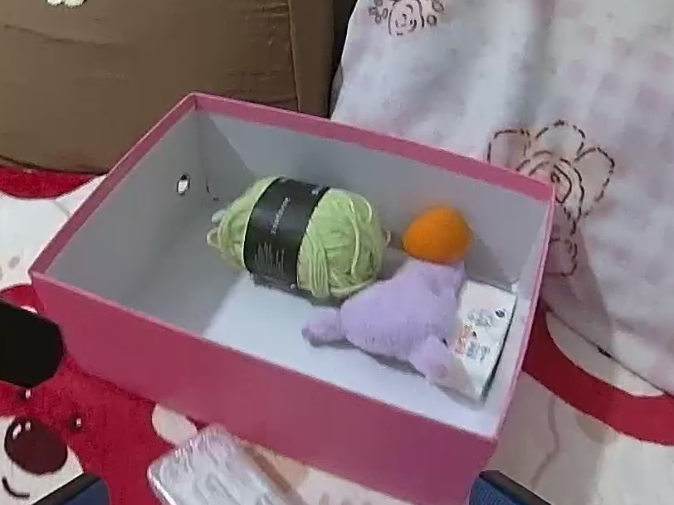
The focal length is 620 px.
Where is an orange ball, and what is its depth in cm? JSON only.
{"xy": [438, 236], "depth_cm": 42.9}
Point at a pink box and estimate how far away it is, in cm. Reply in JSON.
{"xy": [148, 345], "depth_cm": 34.9}
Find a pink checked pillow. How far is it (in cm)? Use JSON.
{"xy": [590, 4], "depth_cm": 32.5}
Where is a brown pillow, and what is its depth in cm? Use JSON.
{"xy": [55, 8], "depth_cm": 49.7}
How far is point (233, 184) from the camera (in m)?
0.511
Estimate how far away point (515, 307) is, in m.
0.426
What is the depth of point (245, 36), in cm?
45.1
